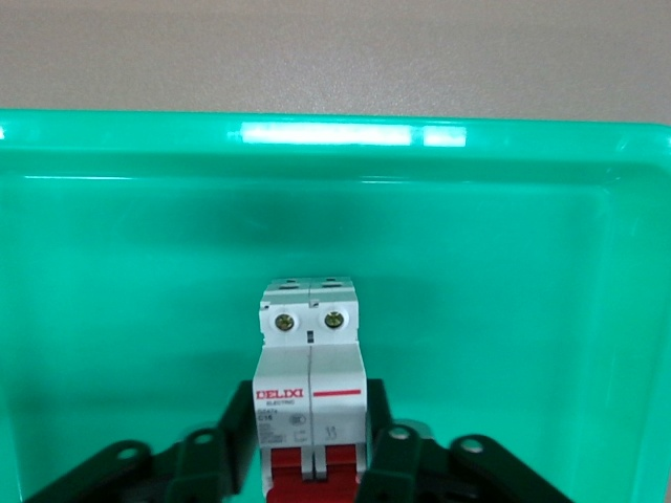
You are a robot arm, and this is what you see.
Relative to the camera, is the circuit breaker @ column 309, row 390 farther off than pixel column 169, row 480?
Yes
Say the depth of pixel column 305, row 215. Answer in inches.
Depth: 7.1 in.
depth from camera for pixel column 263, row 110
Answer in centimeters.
Approximately 17.3 cm.
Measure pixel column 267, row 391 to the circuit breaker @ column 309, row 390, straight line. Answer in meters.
~0.013 m
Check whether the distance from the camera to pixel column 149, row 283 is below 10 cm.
No
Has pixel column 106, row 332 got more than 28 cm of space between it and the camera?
No
